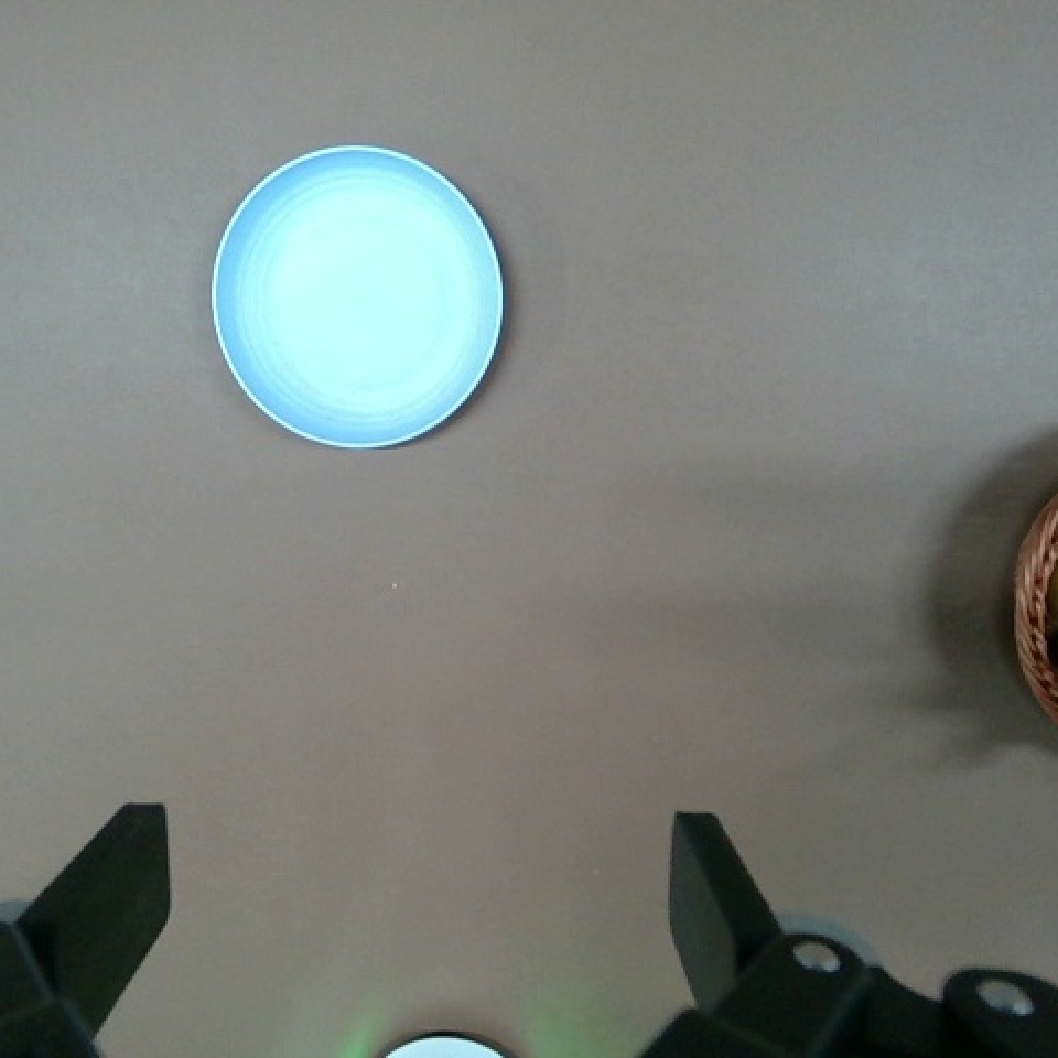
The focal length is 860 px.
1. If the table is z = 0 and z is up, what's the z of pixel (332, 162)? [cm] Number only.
1.7
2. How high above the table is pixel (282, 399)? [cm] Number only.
1.6
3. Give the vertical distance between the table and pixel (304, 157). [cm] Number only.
2.0
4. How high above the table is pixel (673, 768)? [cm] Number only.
0.0
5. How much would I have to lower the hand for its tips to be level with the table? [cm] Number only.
47.1
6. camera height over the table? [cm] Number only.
61.9
